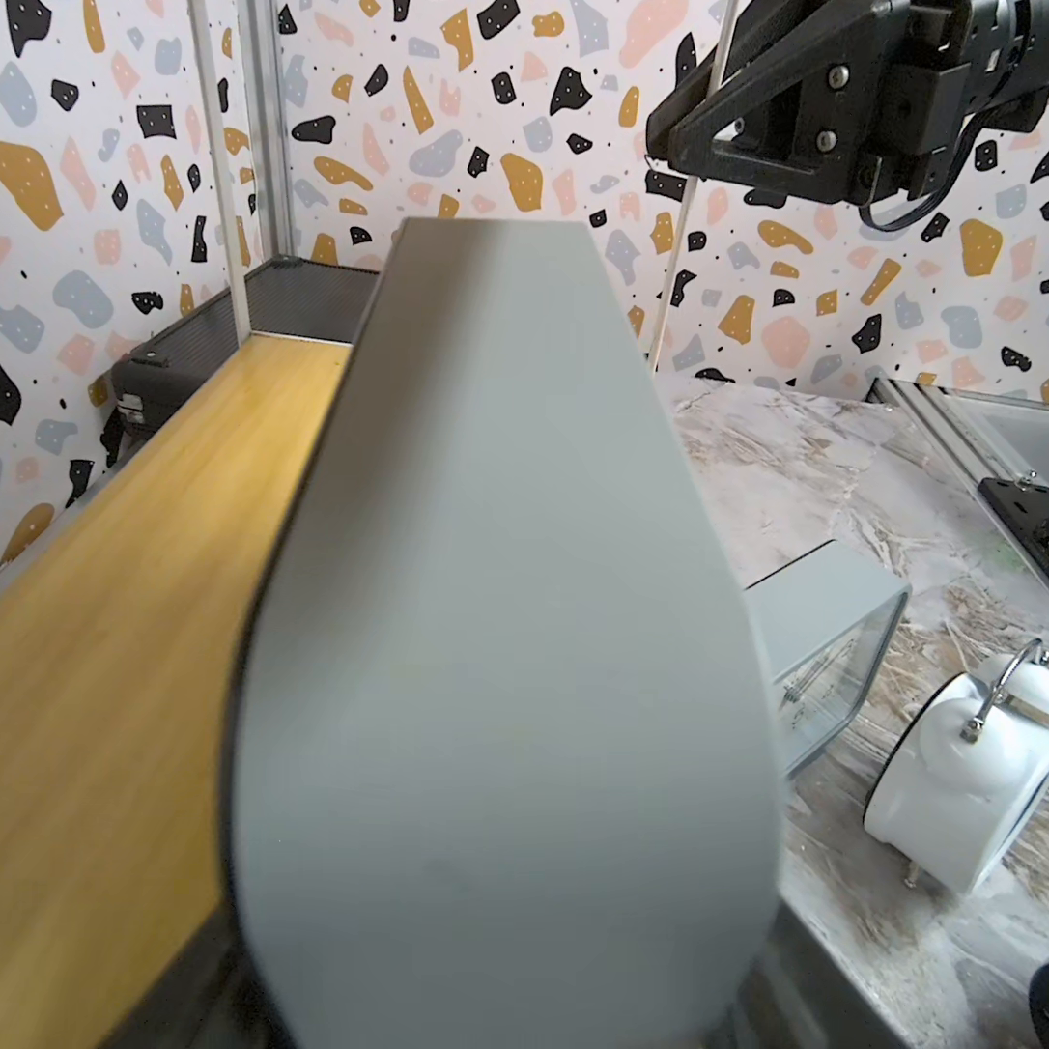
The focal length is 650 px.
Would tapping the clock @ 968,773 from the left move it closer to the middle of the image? no
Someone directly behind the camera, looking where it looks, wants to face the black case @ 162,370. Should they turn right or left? left
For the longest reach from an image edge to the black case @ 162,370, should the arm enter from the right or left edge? right
